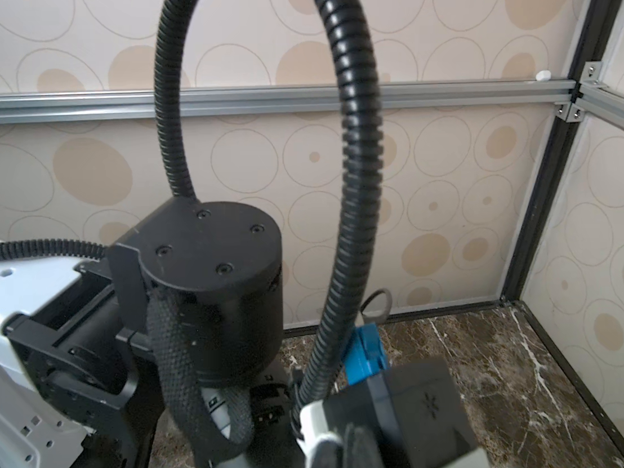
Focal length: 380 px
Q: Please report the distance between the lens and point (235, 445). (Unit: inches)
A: ~6.5 in.
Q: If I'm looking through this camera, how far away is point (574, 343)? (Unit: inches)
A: ~26.3 in.
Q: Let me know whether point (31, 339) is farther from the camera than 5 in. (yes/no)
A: Yes.
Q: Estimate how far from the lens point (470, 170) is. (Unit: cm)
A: ~67.0 cm.
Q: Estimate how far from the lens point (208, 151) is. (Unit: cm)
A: ~60.2 cm.
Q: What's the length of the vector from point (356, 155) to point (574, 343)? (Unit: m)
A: ~0.788 m.
